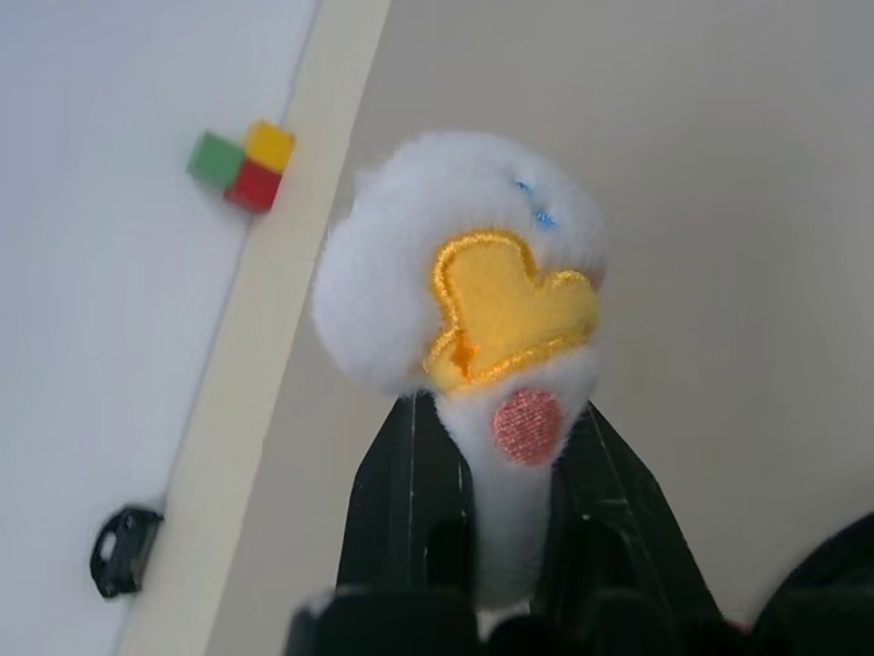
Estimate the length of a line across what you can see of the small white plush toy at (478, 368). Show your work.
Physical size ≈ 3.8 cm
Opposite edges: (314, 319), (587, 401)
Size in the image = √((587 - 314)² + (401 - 319)²) = 285 px
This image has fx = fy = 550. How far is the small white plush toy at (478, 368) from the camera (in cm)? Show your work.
Distance = focal length × physical size / size in the image = 550 × 3.8 / 285 = 7.3 cm
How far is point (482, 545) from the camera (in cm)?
6.4
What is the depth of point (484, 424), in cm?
6.4
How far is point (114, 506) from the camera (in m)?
0.611
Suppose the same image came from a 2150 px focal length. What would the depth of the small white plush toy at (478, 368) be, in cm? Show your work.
Distance = focal length × physical size / size in the image = 2150 × 3.8 / 285 = 28.7 cm
